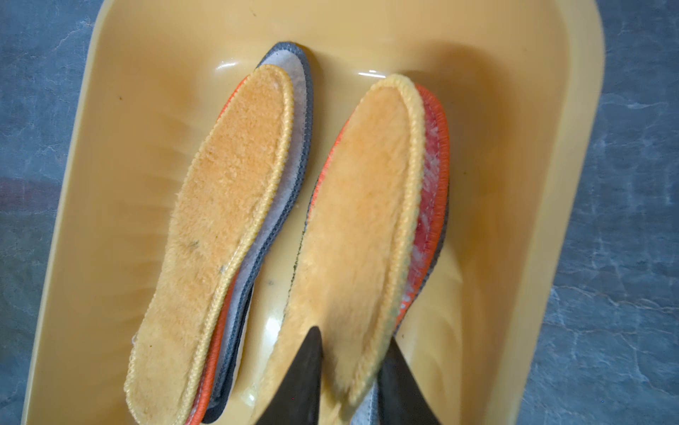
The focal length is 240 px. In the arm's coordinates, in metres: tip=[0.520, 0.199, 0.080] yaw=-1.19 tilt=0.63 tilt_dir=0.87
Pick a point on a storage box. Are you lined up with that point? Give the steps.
Storage box: pixel (366, 41)
Spot straight below the gripper: (345, 343)
Offset right in the picture: about 0.001 m
Offset up in the picture: about 0.140 m
Picture right, in the arm's axes = (cos(yaw), sin(yaw)) = (cos(-1.19), sin(-1.19)) = (0.372, -0.928)
Picture up, in the arm's axes = (-sin(yaw), cos(yaw)) = (0.928, 0.372)
Move = offset right * picture right + offset up * picture up = 0.001 * (0.372, -0.928) + 0.140 * (0.928, 0.372) = (0.130, 0.051) m
New position = tip + move = (0.520, 0.199) + (0.130, 0.051) = (0.650, 0.250) m
Distance to move = sqrt(0.130^2 + 0.051^2) = 0.140 m
Lined up (within 0.02 m)? 0.140 >= 0.02, so no
